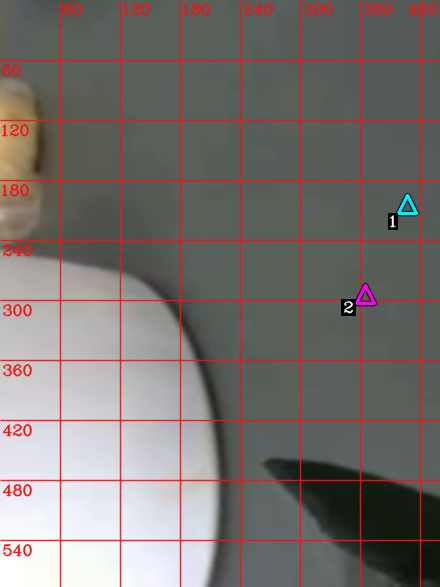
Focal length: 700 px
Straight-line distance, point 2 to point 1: 3 cm.
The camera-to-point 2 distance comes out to 22 cm.
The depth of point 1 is 21 cm.
